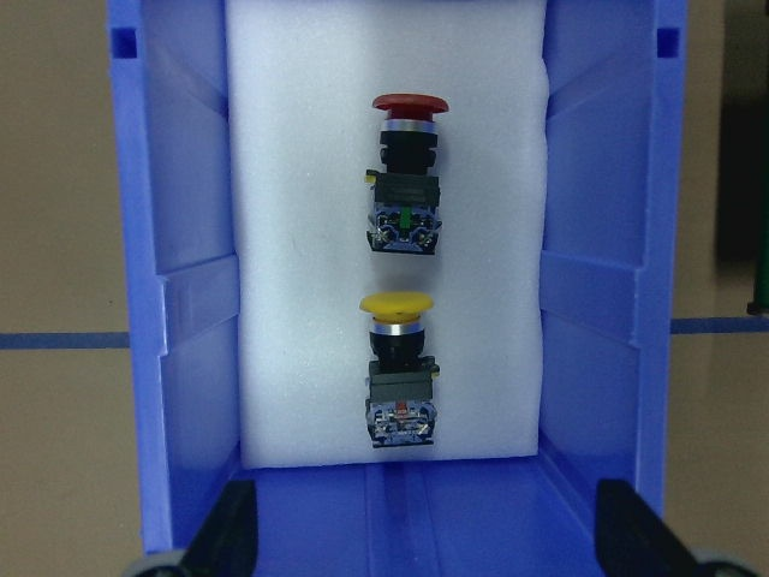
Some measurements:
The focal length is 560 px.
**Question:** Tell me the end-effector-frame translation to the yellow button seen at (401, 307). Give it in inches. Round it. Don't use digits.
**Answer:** left by zero inches / up by one inch / forward by five inches

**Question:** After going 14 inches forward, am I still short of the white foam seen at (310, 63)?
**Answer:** no

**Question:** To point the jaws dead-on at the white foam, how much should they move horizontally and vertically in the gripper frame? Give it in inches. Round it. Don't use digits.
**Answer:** left by two inches / up by six inches

